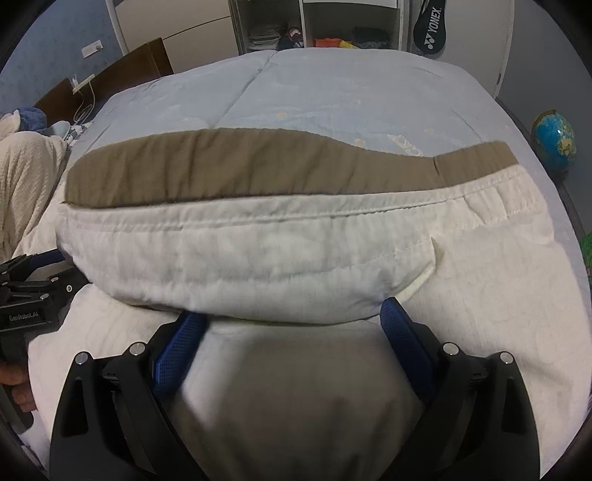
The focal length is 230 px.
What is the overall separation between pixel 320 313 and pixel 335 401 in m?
0.045

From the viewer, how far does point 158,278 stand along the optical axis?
0.312 feet

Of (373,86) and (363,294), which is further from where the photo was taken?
(373,86)

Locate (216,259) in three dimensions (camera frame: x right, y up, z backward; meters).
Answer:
(-0.035, -0.008, -0.097)

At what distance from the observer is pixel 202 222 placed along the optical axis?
0.097 m

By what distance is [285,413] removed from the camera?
74mm

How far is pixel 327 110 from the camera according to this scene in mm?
295

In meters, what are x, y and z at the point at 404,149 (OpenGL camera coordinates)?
(0.128, 0.108, -0.229)

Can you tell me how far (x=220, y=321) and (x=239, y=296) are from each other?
0.029 m

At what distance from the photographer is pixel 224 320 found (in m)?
0.116

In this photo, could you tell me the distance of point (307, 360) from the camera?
3.97 inches

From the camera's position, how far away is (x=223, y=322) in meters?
0.116

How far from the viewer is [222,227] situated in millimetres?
98

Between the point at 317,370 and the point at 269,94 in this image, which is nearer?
the point at 317,370

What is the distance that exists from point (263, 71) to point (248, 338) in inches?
22.31

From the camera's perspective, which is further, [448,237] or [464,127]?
[464,127]

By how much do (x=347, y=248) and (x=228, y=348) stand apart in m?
0.079

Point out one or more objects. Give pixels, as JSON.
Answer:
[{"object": "globe", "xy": [555, 140]}, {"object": "knitted cream blanket", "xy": [26, 177]}]
